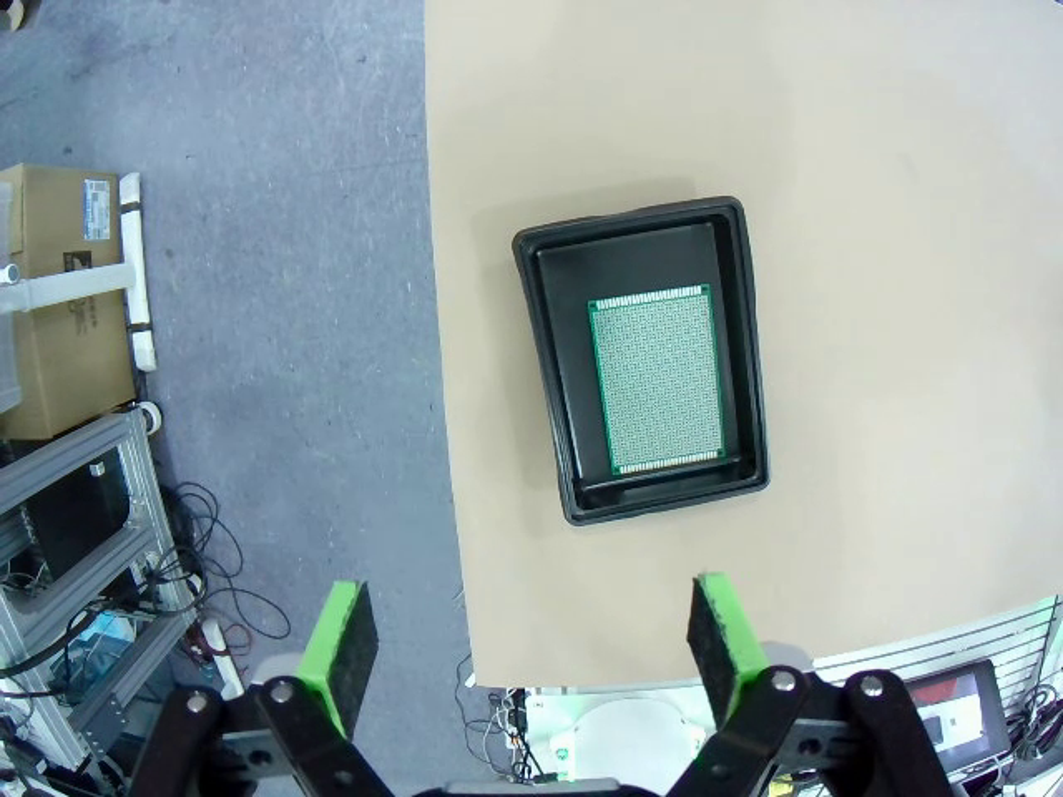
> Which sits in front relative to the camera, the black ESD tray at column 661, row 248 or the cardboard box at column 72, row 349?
black ESD tray
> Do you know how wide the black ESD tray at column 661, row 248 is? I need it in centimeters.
13.4
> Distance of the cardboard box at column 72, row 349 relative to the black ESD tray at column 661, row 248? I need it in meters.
1.319
